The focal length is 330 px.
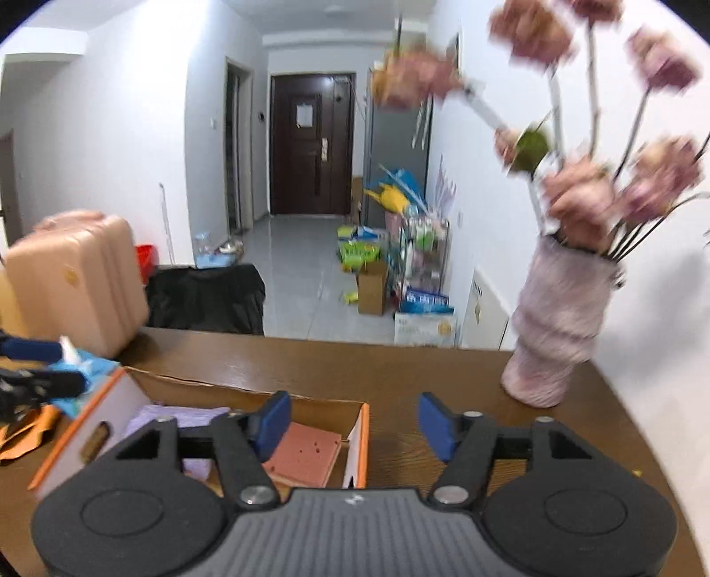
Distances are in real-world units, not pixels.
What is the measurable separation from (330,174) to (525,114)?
12.418 ft

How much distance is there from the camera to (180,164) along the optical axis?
215.0 centimetres

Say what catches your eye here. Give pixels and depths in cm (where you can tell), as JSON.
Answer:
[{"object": "reddish-brown sponge", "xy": [304, 453], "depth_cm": 32.1}, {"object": "folded purple cloth", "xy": [178, 415]}, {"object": "pink suitcase", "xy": [76, 280], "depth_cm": 36.6}, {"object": "open cardboard box", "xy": [360, 440], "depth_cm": 30.2}, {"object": "blue tissue pack", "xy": [84, 373], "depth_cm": 34.0}]

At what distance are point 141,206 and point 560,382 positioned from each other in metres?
3.06

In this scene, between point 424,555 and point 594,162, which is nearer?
point 424,555

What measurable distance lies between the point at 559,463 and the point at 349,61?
188.76 inches

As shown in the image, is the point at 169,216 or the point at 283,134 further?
the point at 283,134

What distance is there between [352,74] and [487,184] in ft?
11.65

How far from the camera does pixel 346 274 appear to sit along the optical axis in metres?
2.75

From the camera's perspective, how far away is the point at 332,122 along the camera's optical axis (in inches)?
152.03

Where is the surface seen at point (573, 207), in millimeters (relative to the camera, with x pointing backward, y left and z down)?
(-189, -156, -81)

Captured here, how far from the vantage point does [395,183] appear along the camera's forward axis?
2438 mm

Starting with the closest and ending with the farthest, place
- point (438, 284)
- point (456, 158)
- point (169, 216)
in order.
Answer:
point (456, 158) → point (438, 284) → point (169, 216)

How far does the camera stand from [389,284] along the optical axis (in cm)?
222.8

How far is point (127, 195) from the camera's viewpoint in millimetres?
2237

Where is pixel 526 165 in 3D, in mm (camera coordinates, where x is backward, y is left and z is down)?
(-265, -166, -151)

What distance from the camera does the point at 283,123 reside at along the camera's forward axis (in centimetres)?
386.2

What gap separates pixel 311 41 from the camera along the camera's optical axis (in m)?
3.09
